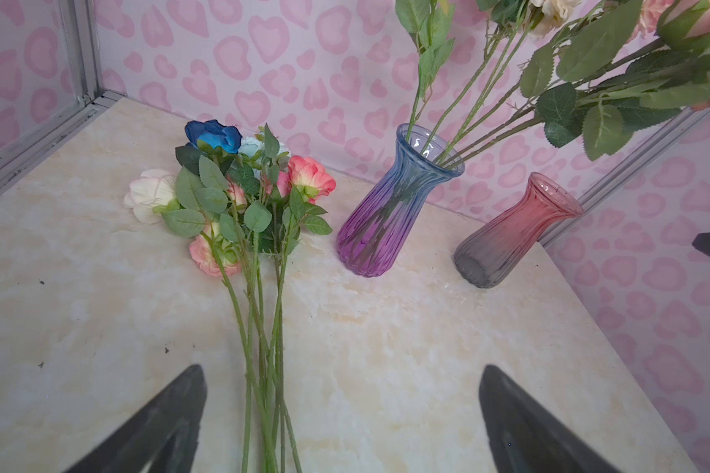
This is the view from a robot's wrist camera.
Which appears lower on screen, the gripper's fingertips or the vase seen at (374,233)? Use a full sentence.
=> In the image, the gripper's fingertips appear lower than the vase seen at (374,233).
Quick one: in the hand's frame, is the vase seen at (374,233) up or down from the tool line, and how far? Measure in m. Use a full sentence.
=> The gripper's vertical error to the vase seen at (374,233), expressed in its own frame, is 0.121 metres down.
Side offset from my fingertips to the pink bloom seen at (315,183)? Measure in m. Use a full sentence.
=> Relative to the jaws, the side-to-side position of the pink bloom seen at (315,183) is 0.035 metres left.
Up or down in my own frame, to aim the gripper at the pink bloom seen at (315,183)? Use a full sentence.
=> In the end effector's frame, the vertical direction toward the pink bloom seen at (315,183) is down.
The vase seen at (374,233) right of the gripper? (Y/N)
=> Y
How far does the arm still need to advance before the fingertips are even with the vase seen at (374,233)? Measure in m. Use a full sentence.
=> Along where the gripper points, the separation between its tips and the vase seen at (374,233) is 0.312 metres.
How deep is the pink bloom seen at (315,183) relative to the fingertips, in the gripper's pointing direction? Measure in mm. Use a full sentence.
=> For the fingertips to be even with the pink bloom seen at (315,183), the arm must advance 384 millimetres.
